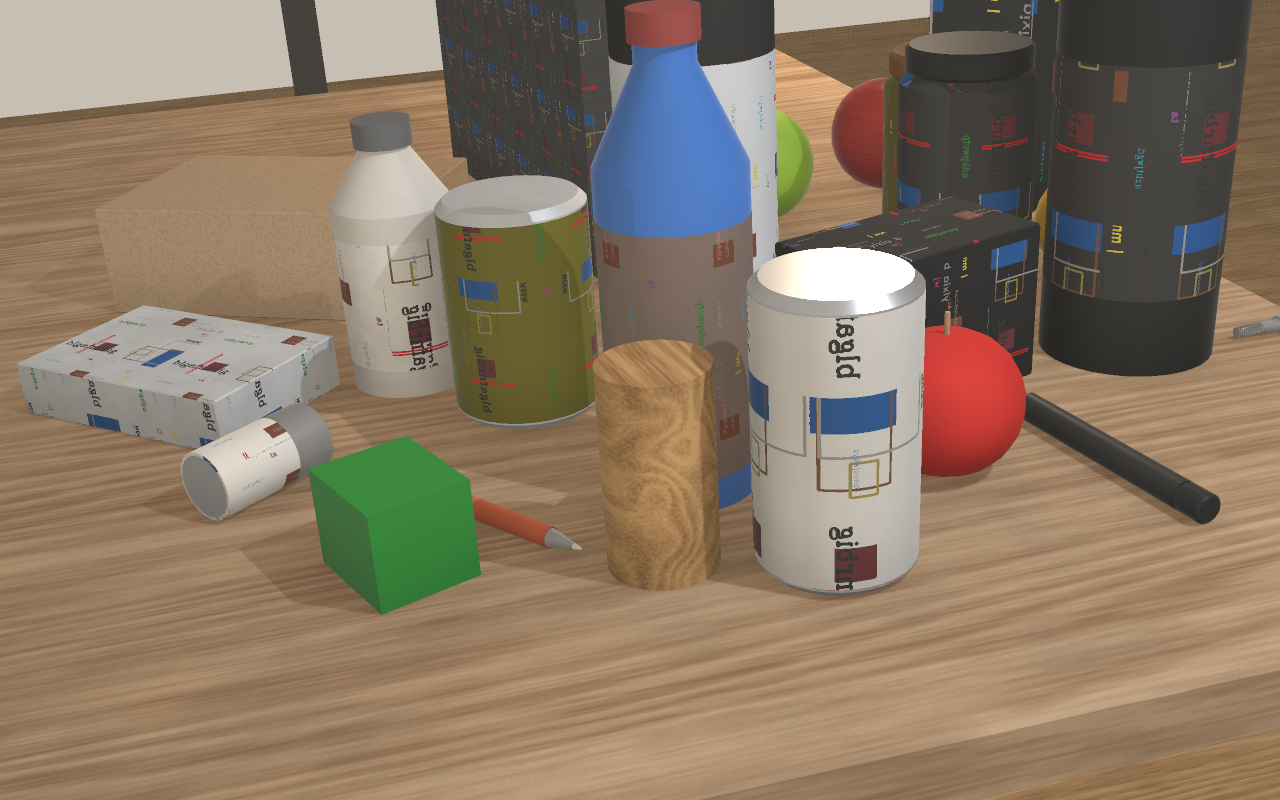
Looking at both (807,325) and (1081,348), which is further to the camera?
(1081,348)

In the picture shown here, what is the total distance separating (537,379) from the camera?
27.47 inches

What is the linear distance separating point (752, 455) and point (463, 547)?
12.2 centimetres

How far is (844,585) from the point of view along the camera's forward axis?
1.813ft

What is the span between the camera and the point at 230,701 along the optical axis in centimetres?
51.9

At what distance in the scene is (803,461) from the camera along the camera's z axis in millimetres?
535

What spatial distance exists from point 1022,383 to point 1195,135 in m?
0.159

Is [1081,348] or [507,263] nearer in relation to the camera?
[507,263]

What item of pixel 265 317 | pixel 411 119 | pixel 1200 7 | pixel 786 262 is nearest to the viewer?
pixel 786 262

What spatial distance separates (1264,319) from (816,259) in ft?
1.184

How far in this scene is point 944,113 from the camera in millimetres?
770

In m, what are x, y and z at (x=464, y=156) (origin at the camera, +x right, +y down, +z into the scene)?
(-0.139, -0.193, 1.146)

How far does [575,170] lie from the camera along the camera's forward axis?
2.954 feet

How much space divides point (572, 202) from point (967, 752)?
0.324 metres

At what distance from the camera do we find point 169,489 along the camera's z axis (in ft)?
2.213

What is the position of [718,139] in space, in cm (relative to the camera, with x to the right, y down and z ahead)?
(3.1, -10.3, 57.2)

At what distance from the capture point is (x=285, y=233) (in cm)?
84.8
